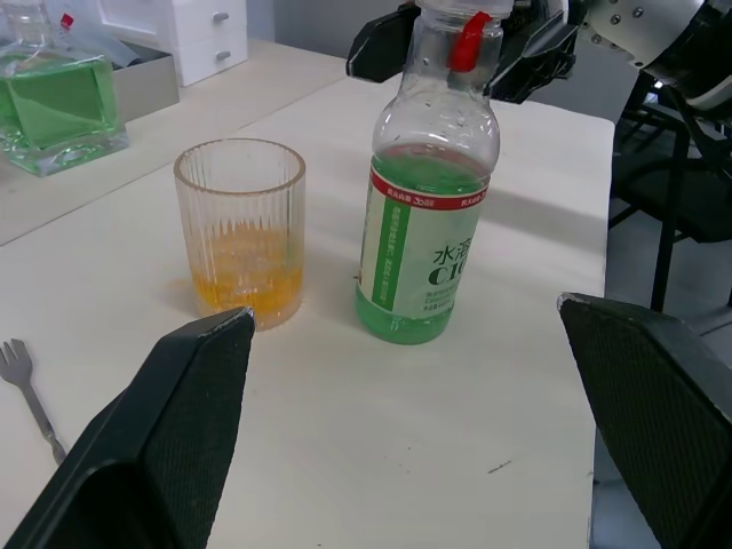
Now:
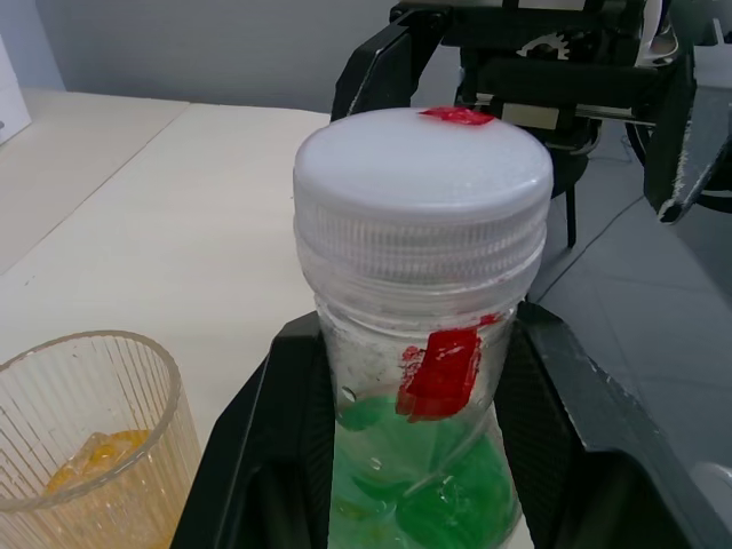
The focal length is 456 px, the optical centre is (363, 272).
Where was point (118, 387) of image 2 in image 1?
[270, 180]
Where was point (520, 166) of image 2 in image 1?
out of view
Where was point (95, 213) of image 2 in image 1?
[275, 122]
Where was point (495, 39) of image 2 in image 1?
out of view
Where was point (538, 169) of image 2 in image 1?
out of view
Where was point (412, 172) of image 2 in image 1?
out of view
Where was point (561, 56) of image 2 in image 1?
out of view
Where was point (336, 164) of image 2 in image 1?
out of view
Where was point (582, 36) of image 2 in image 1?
out of view
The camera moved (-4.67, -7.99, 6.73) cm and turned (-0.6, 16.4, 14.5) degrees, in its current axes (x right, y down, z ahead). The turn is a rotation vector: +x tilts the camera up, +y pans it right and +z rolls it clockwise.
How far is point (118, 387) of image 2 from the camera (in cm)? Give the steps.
Same point in image 1: (270, 180)
Lens distortion: small
Without the rotation = (270, 180) rotated by (0.6, -16.4, -14.5) degrees = (98, 211)
Parallax in y = 211 - 387 = -176 px
Pixels from centre = 211 - 272 = -61 px
Depth = (focal length · move down - pixels from centre · move ahead) / parallax = (456 · (-7.99) - (-61) · 6.73) / (-176) = (-3643.44 - (-410.53)) / (-176) = -3232.91 / (-176) = 18.4 cm
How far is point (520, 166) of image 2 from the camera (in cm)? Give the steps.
Same point in image 1: out of view, so can't triangulate
Depth by eye ≈ 6.3 cm
